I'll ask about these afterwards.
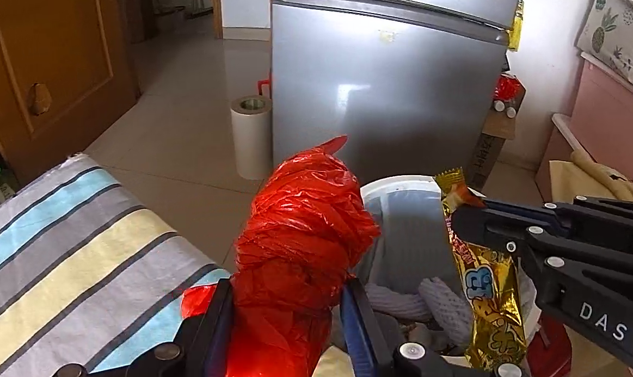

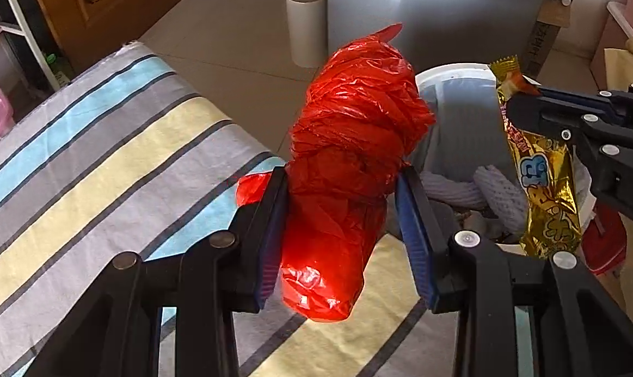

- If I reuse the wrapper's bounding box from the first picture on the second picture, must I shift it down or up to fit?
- Up
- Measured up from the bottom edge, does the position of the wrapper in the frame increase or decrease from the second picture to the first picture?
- Decrease
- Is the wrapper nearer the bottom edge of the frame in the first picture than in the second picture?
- Yes
